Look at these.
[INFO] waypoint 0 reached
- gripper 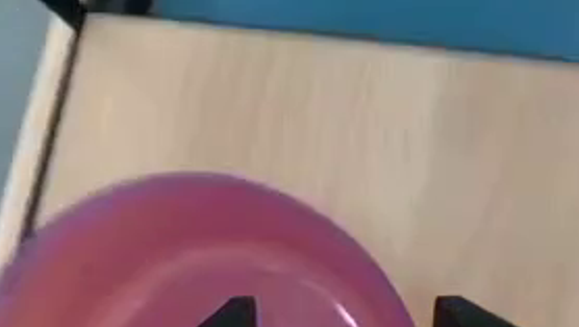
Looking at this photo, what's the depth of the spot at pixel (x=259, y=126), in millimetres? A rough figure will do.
229
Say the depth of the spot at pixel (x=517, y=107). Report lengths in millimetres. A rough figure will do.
210
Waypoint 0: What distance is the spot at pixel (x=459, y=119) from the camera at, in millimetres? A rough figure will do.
213
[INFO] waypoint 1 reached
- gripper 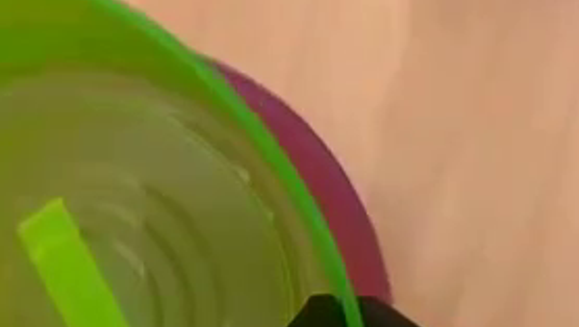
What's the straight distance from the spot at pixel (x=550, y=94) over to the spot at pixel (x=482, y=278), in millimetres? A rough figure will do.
51
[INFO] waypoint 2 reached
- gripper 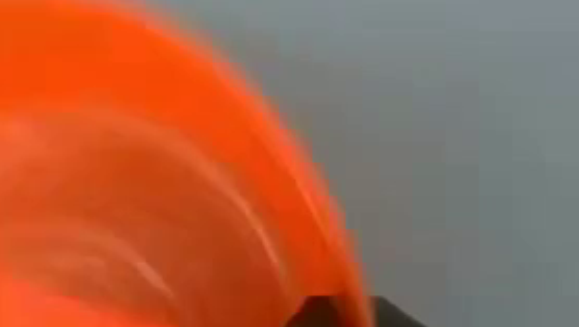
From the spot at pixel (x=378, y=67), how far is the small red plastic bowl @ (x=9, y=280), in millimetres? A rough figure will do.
87
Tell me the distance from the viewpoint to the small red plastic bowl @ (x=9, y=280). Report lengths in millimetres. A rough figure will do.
133
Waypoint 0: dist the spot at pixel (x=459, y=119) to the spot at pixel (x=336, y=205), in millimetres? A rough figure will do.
47
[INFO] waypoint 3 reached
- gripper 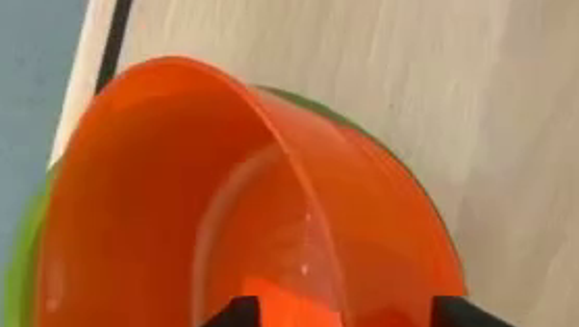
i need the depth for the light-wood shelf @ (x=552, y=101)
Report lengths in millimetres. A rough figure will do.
206
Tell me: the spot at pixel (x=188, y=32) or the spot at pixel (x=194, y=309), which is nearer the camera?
spot at pixel (x=194, y=309)
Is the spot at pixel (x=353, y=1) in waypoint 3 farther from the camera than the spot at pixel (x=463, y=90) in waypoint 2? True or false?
True.
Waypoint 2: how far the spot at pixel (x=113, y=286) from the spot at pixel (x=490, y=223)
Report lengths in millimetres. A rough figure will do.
75
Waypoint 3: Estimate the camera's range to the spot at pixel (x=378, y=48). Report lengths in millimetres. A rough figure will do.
224
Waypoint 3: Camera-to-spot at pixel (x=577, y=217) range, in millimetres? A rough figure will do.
200
